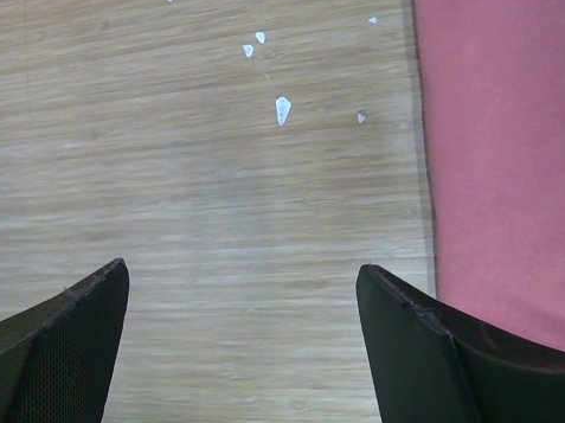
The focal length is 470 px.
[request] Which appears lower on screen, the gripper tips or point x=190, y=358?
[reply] Point x=190, y=358.
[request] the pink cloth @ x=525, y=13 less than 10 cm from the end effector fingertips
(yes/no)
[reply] No.
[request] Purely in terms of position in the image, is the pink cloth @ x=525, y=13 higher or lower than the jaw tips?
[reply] Higher.
